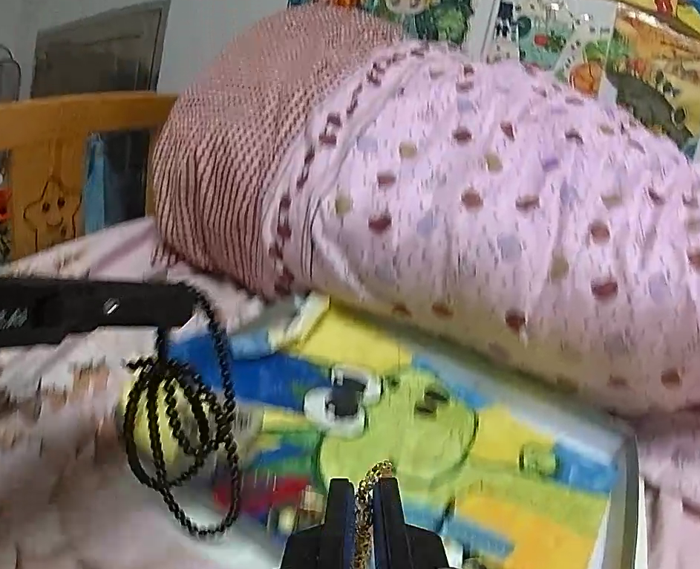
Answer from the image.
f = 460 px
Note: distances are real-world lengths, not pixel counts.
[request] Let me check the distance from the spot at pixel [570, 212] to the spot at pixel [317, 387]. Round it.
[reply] Somewhere around 26 cm.
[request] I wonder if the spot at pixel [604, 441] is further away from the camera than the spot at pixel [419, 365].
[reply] No.
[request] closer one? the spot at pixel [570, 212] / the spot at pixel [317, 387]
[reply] The spot at pixel [570, 212].
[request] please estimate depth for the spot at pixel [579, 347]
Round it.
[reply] 31 cm, roughly.
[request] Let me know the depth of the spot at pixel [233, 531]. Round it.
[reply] It's about 23 cm away.
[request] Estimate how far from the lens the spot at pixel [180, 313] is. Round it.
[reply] I'd say 17 cm.
